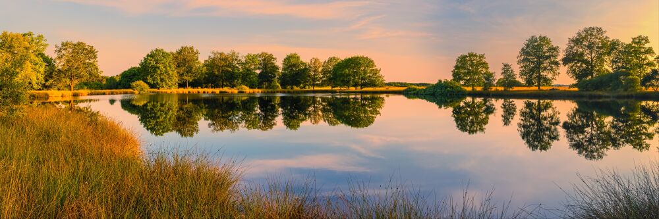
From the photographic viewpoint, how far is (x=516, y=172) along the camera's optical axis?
418 inches

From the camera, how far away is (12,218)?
14.9 ft

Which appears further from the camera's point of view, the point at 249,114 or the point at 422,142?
the point at 249,114

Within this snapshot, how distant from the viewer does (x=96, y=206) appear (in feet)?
17.1

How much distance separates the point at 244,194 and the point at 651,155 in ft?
47.5

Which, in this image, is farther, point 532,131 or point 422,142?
point 532,131

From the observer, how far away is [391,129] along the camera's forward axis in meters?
21.4

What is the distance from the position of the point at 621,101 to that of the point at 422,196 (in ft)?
168

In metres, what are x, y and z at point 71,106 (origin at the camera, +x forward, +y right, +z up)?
(34.62, -25.31, 0.32)

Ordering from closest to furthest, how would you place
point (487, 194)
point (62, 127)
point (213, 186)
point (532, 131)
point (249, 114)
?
point (213, 186) < point (487, 194) < point (62, 127) < point (532, 131) < point (249, 114)

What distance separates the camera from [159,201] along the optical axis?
229 inches

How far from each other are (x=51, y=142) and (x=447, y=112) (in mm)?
30290

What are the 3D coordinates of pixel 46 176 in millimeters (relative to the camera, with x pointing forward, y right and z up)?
(6027, -4833, -1148)

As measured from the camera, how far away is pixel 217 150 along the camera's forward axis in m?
13.4

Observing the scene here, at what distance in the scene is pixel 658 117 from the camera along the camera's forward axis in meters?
25.1

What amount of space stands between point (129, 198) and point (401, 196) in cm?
507

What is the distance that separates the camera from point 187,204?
18.8 feet

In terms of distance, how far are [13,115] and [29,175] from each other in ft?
36.6

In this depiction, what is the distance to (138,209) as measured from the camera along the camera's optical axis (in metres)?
5.24

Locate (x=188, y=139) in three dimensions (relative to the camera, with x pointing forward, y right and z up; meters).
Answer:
(16.73, -6.67, -1.44)

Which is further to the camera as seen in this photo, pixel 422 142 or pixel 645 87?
pixel 645 87

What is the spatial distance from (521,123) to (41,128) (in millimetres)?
25949

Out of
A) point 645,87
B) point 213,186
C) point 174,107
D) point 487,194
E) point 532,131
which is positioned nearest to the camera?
point 213,186
